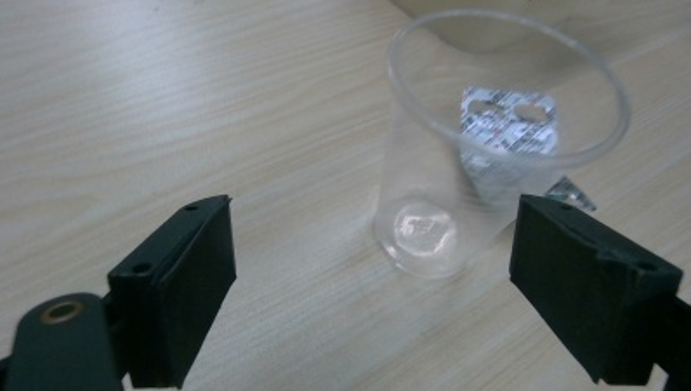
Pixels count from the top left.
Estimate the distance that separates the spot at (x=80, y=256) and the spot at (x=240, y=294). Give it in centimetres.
7.3

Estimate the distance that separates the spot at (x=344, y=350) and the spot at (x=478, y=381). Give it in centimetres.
5.5

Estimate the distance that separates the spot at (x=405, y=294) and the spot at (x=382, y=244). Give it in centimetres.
2.5

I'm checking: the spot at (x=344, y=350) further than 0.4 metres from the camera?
no

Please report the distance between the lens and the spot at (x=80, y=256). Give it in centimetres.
16.4

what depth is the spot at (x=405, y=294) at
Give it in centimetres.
16.8

